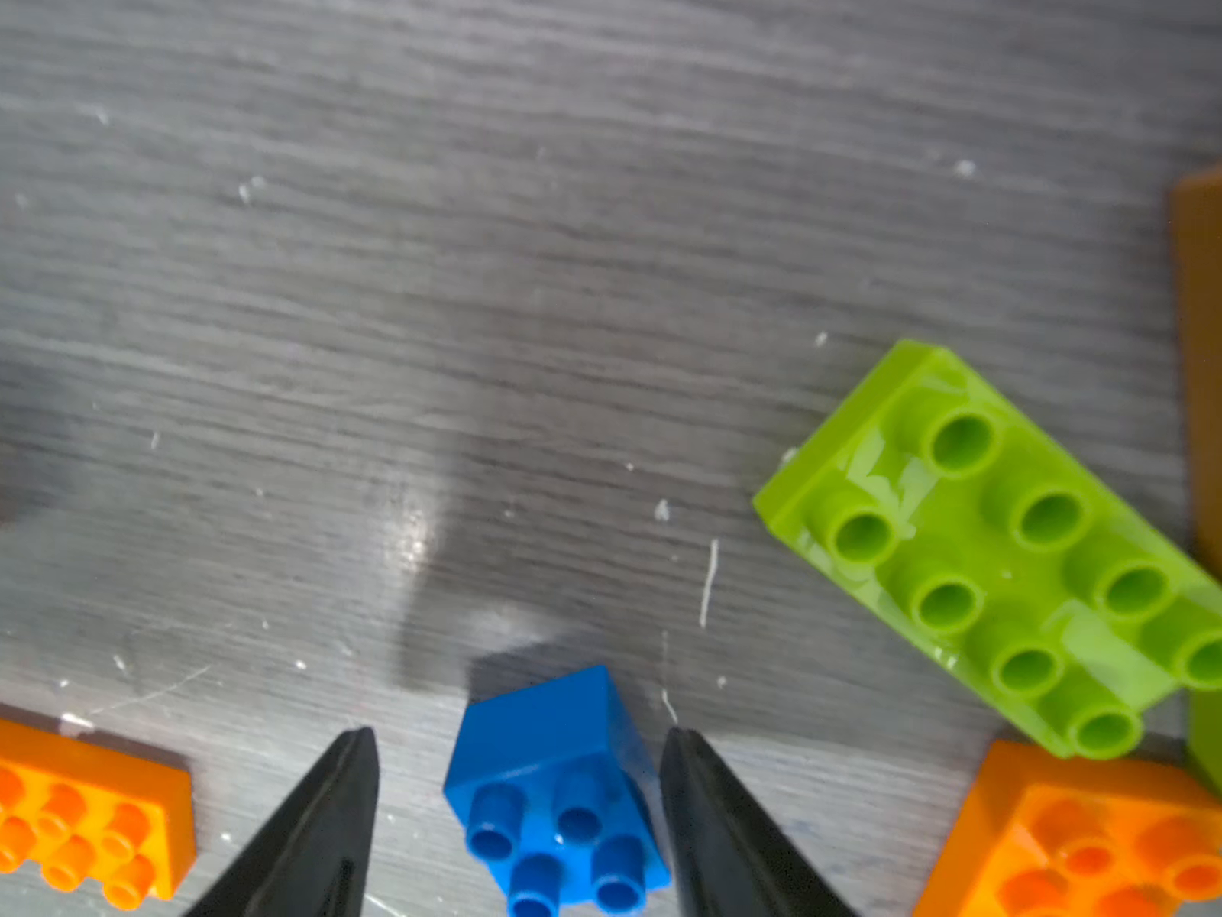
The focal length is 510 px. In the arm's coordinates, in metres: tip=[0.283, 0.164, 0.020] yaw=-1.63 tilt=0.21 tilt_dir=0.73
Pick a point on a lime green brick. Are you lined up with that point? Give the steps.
Lime green brick: pixel (1004, 548)
Going straight down, the gripper lands at: (542, 753)
Offset right in the image: about 0.065 m
Offset up in the image: about 0.045 m
Image right, in the arm's axes = (cos(yaw), sin(yaw)) = (cos(-1.63), sin(-1.63)) = (-0.059, -0.998)
Image up, in the arm's axes = (-sin(yaw), cos(yaw)) = (0.998, -0.059)
Move = offset right * image right + offset up * image up = 0.065 * (-0.059, -0.998) + 0.045 * (0.998, -0.059) = (0.041, -0.068) m
Target = tip + move = (0.283, 0.164) + (0.041, -0.068) = (0.324, 0.096) m
Distance to move = sqrt(0.041^2 + (-0.068)^2) = 0.079 m
Lined up (within 0.02 m)? 0.079 >= 0.02, so no
